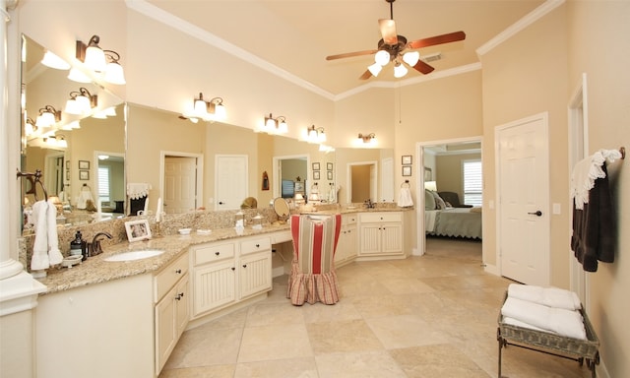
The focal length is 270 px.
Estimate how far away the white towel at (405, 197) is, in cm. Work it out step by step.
Opposite edges: (405, 188), (405, 207)
Physical size ≈ 35.6 cm
Size in pixels = 207 − 188 = 19 px
Distance = focal length × physical size ÷ size in pixels = 270 × 35.6 ÷ 19 = 505.9 cm
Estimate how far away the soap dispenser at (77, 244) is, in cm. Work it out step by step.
Opposite edges: (77, 230), (77, 255)
Physical size ≈ 16.3 cm
Size in pixels = 255 − 230 = 25 px
Distance = focal length × physical size ÷ size in pixels = 270 × 16.3 ÷ 25 = 176.0 cm
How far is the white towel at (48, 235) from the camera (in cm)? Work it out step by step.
Opposite edges: (47, 200), (46, 269)
Physical size ≈ 37.0 cm
Size in pixels = √((47 − 46)² + (269 − 200)²) = 69 px
Distance = focal length × physical size ÷ size in pixels = 270 × 37.0 ÷ 69 = 144.8 cm
